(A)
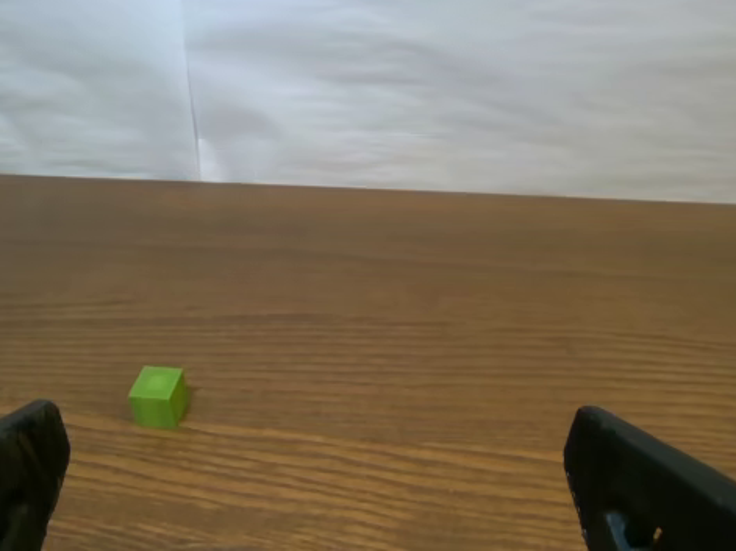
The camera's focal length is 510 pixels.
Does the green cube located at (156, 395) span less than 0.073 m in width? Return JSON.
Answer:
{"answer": true}
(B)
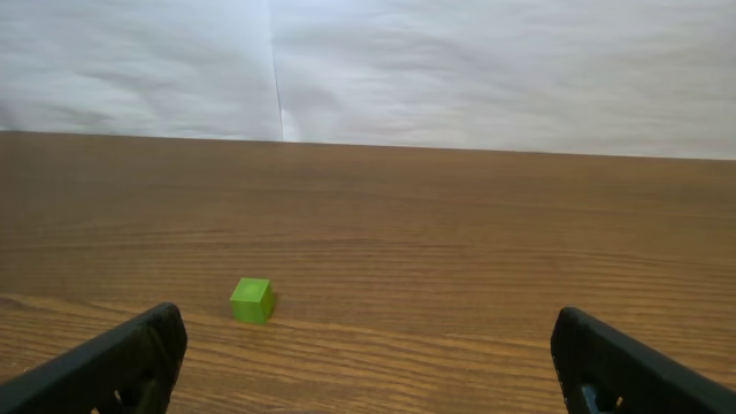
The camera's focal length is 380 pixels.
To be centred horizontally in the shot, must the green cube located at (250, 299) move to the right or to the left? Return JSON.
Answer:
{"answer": "right"}
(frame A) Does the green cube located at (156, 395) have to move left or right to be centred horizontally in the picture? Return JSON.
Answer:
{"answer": "right"}
